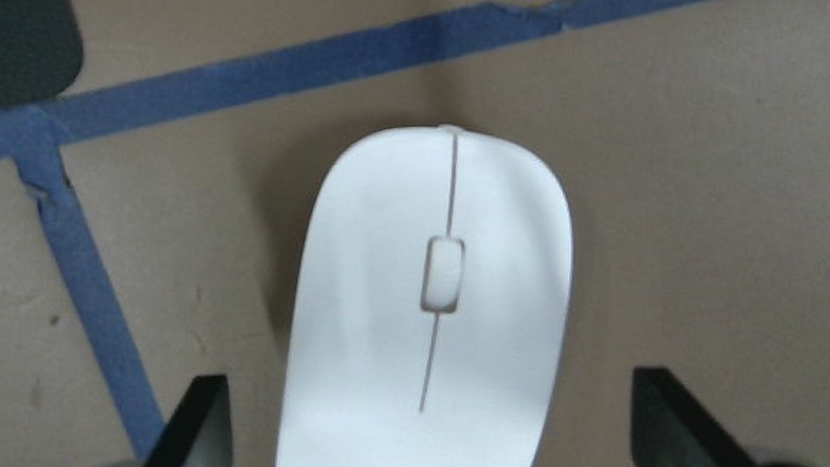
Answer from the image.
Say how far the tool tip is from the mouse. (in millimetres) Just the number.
37
